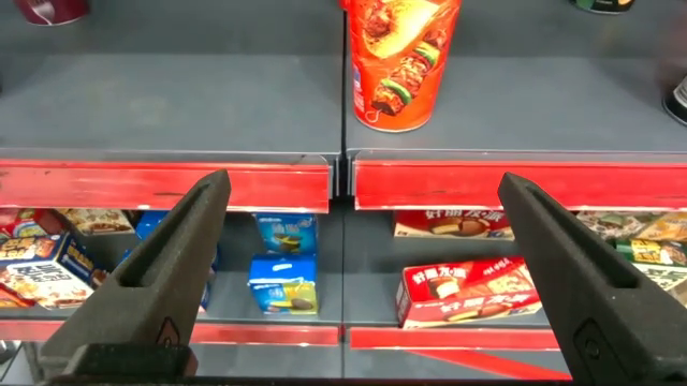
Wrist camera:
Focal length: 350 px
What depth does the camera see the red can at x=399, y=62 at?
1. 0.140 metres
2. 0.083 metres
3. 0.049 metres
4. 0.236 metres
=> 4
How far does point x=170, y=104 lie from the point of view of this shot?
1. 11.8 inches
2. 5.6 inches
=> 1
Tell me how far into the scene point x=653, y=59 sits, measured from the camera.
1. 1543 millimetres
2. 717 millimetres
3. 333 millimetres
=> 3
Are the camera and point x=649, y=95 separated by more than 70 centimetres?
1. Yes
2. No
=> 2
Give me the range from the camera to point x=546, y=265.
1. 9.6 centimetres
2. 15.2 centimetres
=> 1
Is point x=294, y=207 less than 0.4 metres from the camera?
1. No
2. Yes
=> 2
